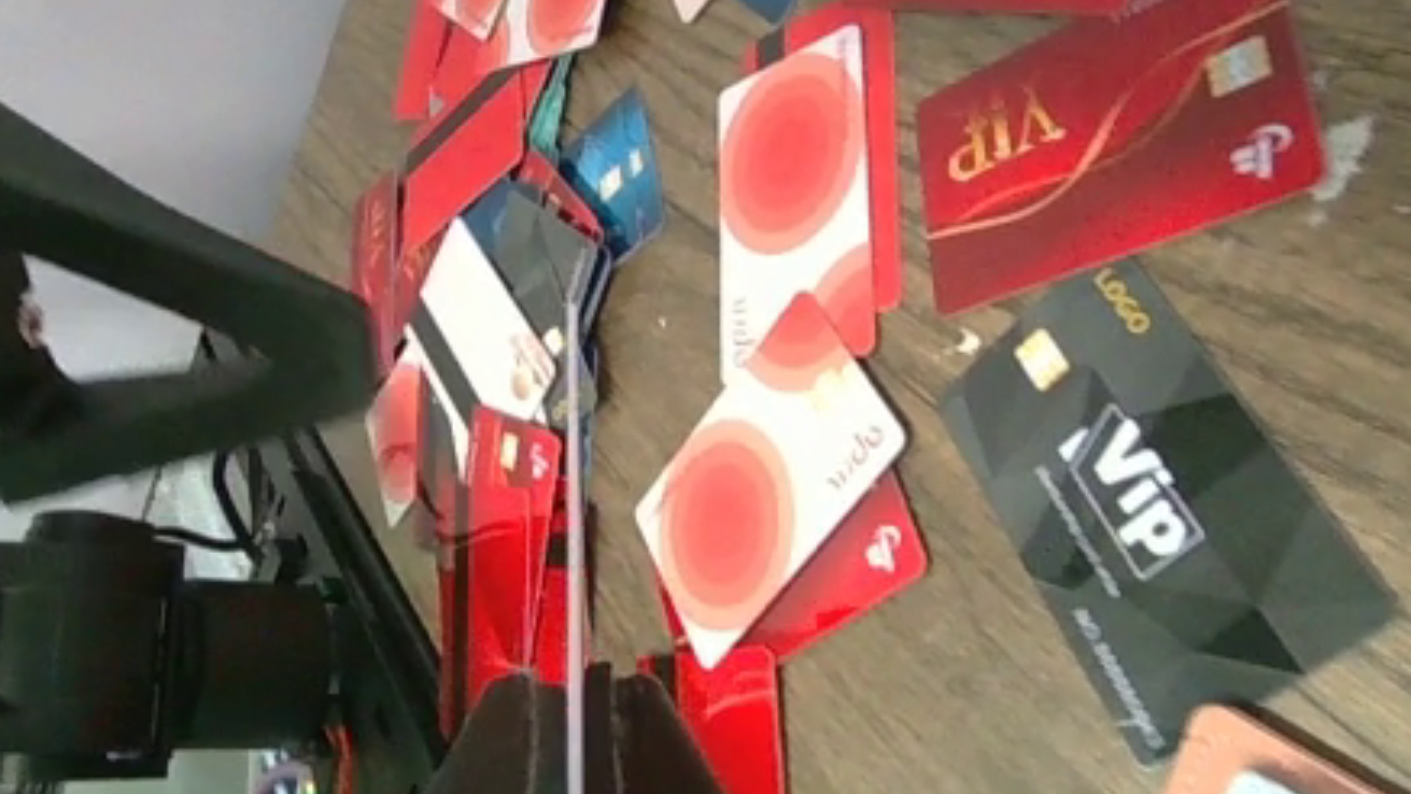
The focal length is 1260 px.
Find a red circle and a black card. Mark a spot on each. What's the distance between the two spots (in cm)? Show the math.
Red circle: at (792, 146), depth ≈ 33.0 cm
Black card: at (1193, 569), depth ≈ 22.1 cm
Difference in the image plane ≈ 10.0 cm
Depth difference = 33.0 - 22.1 = 10.9 cm
Distance = √(difference in the image plane² + depth difference²) = √(10.0² + 10.9²) = 14.8 cm
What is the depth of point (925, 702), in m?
0.27
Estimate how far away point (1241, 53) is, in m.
0.23
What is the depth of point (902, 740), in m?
0.27
